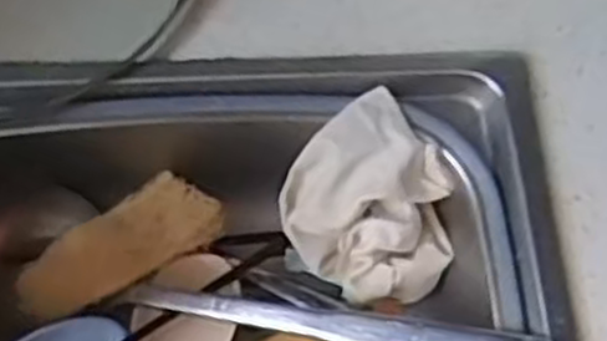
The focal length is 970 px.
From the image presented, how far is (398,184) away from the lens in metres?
0.565

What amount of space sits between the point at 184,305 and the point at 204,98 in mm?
123

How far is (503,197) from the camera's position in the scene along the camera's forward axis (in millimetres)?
568

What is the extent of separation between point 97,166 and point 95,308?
88 mm

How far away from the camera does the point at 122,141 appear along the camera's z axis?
22.41 inches

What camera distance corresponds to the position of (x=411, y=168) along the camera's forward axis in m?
0.568

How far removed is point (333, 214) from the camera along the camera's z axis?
56.8 cm

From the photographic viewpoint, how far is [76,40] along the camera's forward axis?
0.609 meters

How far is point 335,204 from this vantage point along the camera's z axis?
56.7 centimetres

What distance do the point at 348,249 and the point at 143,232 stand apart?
12.4 cm

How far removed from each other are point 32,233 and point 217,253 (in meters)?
0.118

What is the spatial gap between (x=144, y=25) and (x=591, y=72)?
10.76 inches

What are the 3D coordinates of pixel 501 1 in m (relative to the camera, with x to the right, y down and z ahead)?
(0.121, -0.105, 0.619)

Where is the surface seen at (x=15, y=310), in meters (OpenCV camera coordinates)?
(-0.182, 0.089, 0.595)

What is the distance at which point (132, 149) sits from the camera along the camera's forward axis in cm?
58.0

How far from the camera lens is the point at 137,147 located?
1.894 feet

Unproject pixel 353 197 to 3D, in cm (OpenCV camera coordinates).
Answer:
(2.8, 1.5, 56.5)

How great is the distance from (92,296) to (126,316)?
0.024m
